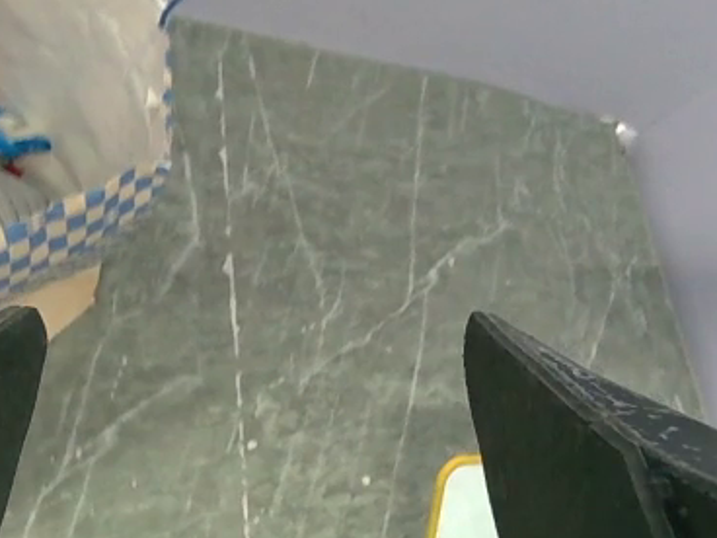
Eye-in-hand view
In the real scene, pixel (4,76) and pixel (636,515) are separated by 599 millimetres, point to point.
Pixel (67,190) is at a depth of 602 millimetres.
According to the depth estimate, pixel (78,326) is 608 millimetres from the camera.
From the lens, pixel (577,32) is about 920 millimetres away.
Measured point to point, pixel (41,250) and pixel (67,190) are 232 millimetres apart.
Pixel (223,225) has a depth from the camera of 716 millimetres.
